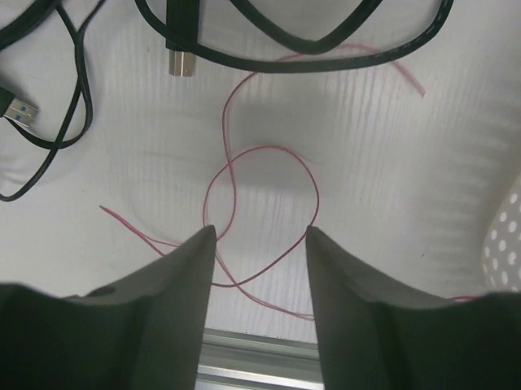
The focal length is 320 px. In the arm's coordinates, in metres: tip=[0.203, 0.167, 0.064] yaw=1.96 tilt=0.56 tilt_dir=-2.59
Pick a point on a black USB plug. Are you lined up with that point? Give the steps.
Black USB plug: pixel (15, 110)
Where the gripper would land: (268, 201)
Error right in the image ≈ -0.148 m
Error up in the image ≈ 0.056 m
Image right, in the arm's axes = (cos(yaw), sin(yaw)) = (cos(1.96), sin(1.96)) = (-0.379, 0.925)
Image up, in the arm's axes = (-sin(yaw), cos(yaw)) = (-0.925, -0.379)
Move = error right × image right + error up × image up = -0.148 × (-0.379, 0.925) + 0.056 × (-0.925, -0.379) = (0.004, -0.158) m
Goal = tip + move = (0.203, 0.167) + (0.004, -0.158) = (0.207, 0.009) m
Distance to move = √(0.004² + (-0.158)²) = 0.158 m
Lined up (within 0.02 m)? 0.158 ≥ 0.02, so no
